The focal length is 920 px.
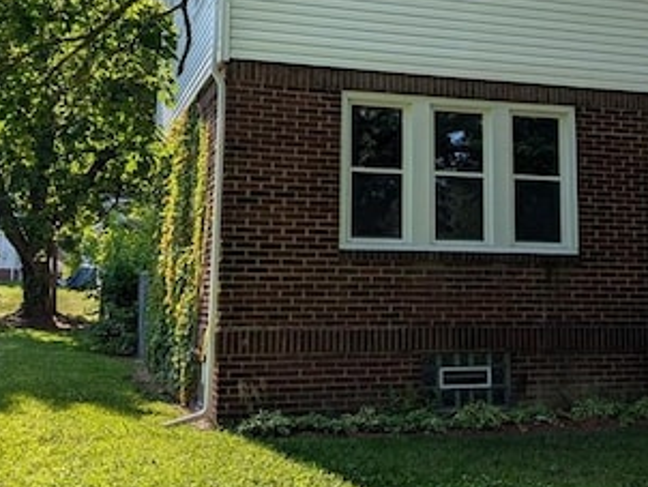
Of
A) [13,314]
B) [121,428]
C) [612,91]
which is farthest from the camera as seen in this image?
[13,314]

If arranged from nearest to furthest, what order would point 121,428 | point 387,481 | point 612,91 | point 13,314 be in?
point 387,481 → point 121,428 → point 612,91 → point 13,314

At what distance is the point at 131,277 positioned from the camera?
18.8 m

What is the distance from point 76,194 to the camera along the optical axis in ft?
62.2

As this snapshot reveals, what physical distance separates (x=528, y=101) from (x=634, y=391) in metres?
3.52

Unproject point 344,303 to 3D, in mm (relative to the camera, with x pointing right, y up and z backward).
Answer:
(223, -608, -9644)

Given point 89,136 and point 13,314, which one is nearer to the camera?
point 89,136

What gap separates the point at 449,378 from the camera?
10.0m

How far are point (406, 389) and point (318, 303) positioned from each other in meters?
1.32

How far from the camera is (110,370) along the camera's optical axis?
46.9ft

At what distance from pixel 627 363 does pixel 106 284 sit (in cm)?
1192

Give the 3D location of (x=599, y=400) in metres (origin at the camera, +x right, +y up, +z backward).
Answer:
(3.05, -1.72, -10.18)

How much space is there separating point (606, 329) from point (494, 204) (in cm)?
192

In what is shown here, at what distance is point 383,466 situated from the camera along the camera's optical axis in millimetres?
7407

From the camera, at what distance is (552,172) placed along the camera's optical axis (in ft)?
34.6

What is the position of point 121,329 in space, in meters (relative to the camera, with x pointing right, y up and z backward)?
(-3.81, -1.58, -18.10)

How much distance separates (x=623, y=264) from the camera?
1057 centimetres

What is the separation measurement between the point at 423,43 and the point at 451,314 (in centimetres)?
298

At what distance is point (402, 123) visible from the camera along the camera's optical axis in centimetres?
1006

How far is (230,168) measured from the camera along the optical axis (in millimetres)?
9386

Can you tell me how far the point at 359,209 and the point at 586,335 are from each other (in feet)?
9.79

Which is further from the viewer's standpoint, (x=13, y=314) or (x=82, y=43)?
(x=13, y=314)

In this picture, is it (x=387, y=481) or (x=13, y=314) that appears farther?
(x=13, y=314)
